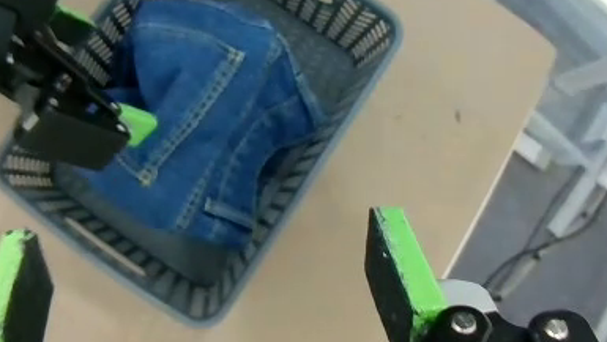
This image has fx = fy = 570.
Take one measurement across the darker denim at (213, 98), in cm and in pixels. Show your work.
True span ≈ 19.0 cm
Opposite edges: (150, 225), (253, 18)
Apparent span = sqrt((253 - 150)^2 + (225 - 18)^2) = 231 px
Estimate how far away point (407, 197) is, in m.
0.570
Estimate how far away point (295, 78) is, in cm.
49.6
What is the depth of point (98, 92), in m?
0.287
